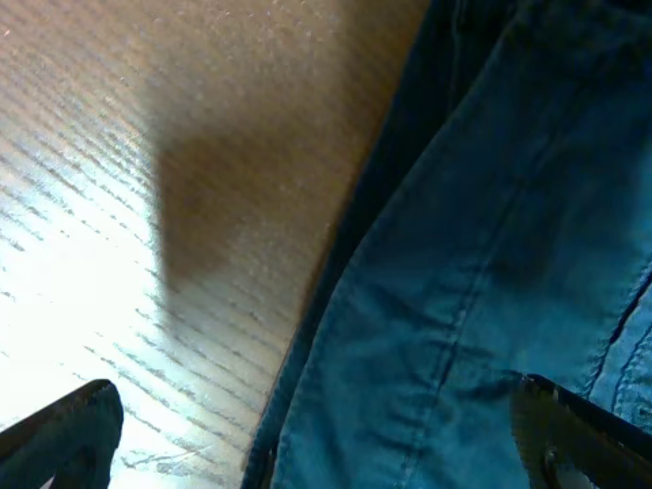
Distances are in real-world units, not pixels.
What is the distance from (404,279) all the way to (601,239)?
0.247 ft

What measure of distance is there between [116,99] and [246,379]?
97mm

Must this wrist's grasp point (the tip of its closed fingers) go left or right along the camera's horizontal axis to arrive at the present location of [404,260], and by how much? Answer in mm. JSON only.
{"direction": "right", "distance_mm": 30}

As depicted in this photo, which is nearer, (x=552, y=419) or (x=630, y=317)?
(x=552, y=419)

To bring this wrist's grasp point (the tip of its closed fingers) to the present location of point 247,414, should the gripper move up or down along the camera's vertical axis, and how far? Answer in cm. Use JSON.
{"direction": "down", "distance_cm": 2.7}

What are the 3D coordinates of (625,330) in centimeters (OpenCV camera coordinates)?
(11.7, 3.4, 17.3)

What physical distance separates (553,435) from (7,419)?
0.516 ft

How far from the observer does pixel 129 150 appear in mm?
126

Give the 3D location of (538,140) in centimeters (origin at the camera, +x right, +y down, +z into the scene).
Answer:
(7.2, -3.5, 15.1)

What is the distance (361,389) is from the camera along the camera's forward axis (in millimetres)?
162

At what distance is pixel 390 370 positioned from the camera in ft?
0.531

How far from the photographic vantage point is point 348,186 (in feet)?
0.463

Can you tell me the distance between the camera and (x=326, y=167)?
0.138 metres

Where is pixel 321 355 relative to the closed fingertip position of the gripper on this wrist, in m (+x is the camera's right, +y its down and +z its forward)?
(0.001, 0.005, 0.059)

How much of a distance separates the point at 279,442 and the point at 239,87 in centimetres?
12.3

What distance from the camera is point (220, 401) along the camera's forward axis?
152 millimetres

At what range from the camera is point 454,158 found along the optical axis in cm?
14.6

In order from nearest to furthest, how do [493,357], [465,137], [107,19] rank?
1. [107,19]
2. [465,137]
3. [493,357]

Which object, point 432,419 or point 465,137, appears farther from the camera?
point 432,419

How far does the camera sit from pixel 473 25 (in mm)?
136

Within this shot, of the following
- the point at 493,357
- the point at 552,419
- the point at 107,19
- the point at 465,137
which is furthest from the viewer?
the point at 493,357

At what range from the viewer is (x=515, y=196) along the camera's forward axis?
0.154 meters

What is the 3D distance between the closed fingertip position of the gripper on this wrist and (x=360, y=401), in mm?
73

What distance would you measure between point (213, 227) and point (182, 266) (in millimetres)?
16

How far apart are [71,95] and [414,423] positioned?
0.158 metres

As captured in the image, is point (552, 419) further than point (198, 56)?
No

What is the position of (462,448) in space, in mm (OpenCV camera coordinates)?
(53, 80, 172)
